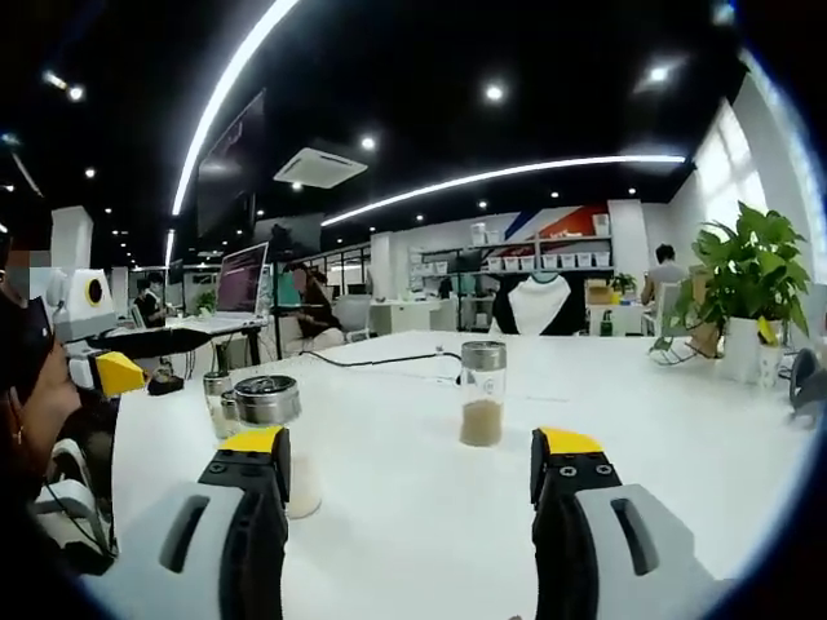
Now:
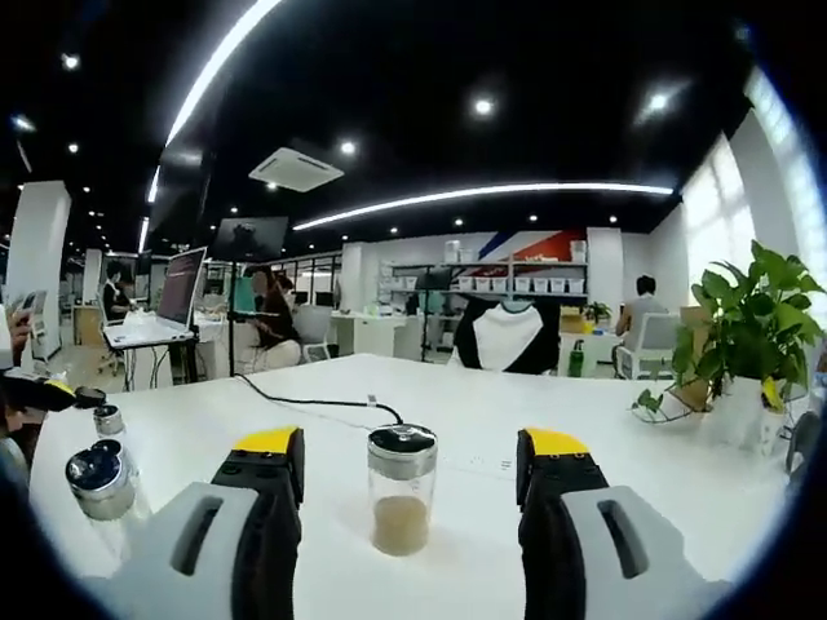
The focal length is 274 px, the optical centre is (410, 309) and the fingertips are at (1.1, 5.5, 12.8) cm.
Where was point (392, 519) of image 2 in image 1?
[475, 414]
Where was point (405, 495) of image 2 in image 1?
[483, 398]
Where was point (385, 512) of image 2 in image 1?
[470, 410]
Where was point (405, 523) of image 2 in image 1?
[485, 417]
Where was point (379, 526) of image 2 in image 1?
[465, 421]
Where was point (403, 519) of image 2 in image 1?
[484, 415]
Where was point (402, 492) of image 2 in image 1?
[481, 396]
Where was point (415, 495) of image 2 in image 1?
[490, 398]
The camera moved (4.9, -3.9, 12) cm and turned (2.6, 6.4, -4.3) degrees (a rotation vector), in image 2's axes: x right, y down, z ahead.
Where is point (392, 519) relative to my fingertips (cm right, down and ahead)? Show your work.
Match in image 1: (475, 414)
Lens distortion: too large to triangulate
Estimated depth ≈ 17.6 cm
Right of the camera ≈ -1.5 cm
Down from the camera ≈ 17.3 cm
From the fingertips = (right, down, depth) - fingertips = (-1.5, 17.3, 17.6) - (1.1, 5.5, 12.8) = (-2.6, 11.8, 4.8) cm
Between the fingers? no
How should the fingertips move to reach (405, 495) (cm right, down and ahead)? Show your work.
Match in image 1: (483, 398)
Lens distortion: too large to triangulate
Estimated depth ≈ 17.4 cm
Right of the camera ≈ -0.4 cm
Down from the camera ≈ 14.2 cm
From the fingertips = (right, down, depth) - fingertips = (-0.4, 14.2, 17.4) - (1.1, 5.5, 12.8) = (-1.5, 8.7, 4.6) cm
Between the fingers? no
